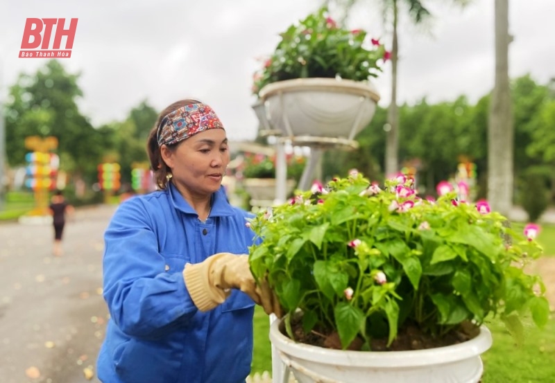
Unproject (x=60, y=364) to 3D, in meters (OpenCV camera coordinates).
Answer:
(-1.86, 1.48, 4.59)

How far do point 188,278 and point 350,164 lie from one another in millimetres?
16140

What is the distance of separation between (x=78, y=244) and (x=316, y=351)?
46.0 feet

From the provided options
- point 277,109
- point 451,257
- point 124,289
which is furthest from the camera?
point 277,109

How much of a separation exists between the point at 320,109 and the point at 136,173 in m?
42.7

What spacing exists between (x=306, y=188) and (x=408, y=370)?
3.07 metres

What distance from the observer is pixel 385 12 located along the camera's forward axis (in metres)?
13.6

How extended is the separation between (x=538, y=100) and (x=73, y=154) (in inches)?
1345

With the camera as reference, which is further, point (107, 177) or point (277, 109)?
point (107, 177)

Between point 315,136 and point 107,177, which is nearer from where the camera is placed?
point 315,136

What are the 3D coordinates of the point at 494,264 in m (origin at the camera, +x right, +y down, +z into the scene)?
(0.45, 0.15, 1.11)

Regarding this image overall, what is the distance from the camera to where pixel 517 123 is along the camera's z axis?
1478 inches

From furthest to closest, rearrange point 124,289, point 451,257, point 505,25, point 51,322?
point 505,25, point 51,322, point 124,289, point 451,257

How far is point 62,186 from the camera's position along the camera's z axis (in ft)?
126

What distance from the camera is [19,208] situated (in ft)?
112

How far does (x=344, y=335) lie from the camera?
1.08 metres

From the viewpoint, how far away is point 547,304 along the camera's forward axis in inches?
45.5

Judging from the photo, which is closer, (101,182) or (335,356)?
(335,356)

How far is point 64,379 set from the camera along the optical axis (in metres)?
4.23

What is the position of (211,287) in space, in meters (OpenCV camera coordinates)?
(-0.16, 0.24, 1.35)

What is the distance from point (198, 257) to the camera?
176 cm

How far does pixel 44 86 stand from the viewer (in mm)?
40250

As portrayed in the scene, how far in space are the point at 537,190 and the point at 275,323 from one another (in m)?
21.4
